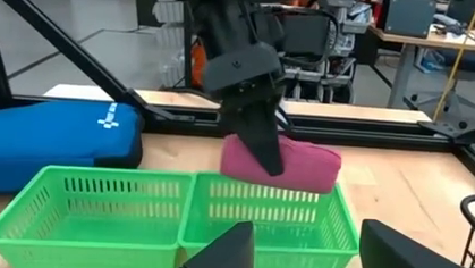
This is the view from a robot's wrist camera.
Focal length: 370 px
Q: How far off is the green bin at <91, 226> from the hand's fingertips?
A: ~0.334 meters
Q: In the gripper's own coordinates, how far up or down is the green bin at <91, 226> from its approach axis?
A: 0.129 meters down
